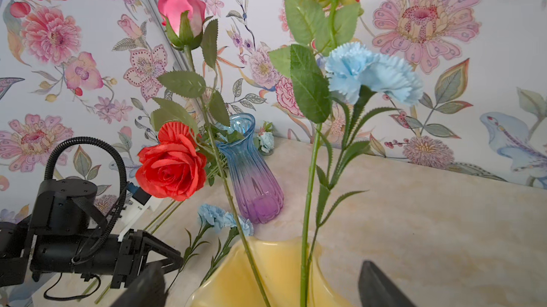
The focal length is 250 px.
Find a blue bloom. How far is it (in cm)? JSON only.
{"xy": [357, 67], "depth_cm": 17.7}
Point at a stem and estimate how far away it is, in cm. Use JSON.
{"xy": [188, 50], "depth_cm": 28.5}
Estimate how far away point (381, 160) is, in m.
0.60
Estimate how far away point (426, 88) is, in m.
0.46
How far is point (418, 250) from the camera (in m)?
0.42
